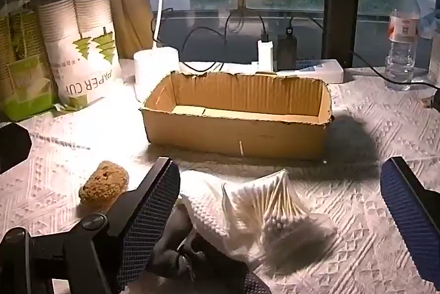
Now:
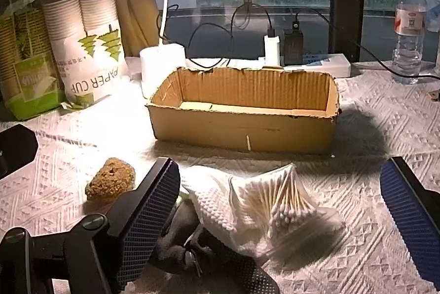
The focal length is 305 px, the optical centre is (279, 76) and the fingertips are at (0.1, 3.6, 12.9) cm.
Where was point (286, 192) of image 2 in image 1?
[278, 198]
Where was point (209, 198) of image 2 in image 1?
[203, 203]
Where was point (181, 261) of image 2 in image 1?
[175, 265]
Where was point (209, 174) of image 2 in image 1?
[202, 179]
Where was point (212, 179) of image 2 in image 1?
[205, 184]
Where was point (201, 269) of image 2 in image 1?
[194, 274]
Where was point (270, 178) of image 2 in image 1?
[262, 183]
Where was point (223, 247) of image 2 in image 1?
[216, 252]
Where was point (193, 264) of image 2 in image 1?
[186, 268]
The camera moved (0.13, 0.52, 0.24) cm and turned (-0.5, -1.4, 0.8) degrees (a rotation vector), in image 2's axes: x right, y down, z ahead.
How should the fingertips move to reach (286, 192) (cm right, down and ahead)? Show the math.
Same point in image 1: (278, 198)
Lens distortion: small
Without the rotation = (278, 198) rotated by (0.5, 1.4, -0.8) degrees = (287, 195)
Shift in y = 195 - 192 = 3 px, too small to triangulate
Depth ~ 29.7 cm
Right of the camera ~ 0.7 cm
Down from the camera ~ 11.8 cm
Offset = (right, down, depth) - fingertips = (0.7, 11.8, 29.7) - (0.1, 3.6, 12.9) = (0.6, 8.2, 16.8) cm
Between the fingers? no
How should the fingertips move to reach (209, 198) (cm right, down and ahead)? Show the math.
Same point in image 1: (203, 203)
Lens distortion: too large to triangulate
Depth ~ 25.6 cm
Right of the camera ~ -6.3 cm
Down from the camera ~ 11.0 cm
Offset = (right, down, depth) - fingertips = (-6.3, 11.0, 25.6) - (0.1, 3.6, 12.9) = (-6.4, 7.4, 12.7) cm
Between the fingers? no
